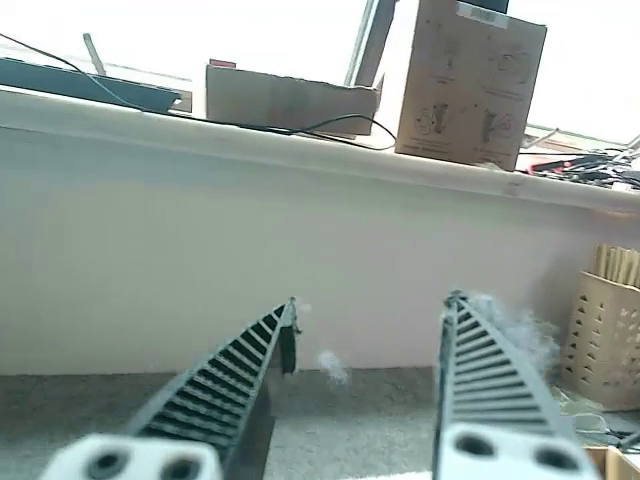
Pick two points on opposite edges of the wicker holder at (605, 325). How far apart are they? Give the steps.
True size: about 15.6 cm
Edges: (599, 276), (599, 403)
Size in pixels = 403 - 276 = 127 px
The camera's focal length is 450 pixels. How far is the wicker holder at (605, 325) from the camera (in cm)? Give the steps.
Distance = focal length * true size / size in pixels = 450 * 15.6 / 127 = 55.3 cm
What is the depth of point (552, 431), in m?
0.08
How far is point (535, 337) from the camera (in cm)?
64.5
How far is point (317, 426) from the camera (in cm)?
44.0
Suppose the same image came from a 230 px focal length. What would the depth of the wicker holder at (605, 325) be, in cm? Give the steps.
Distance = focal length * true size / size in pixels = 230 * 15.6 / 127 = 28.3 cm
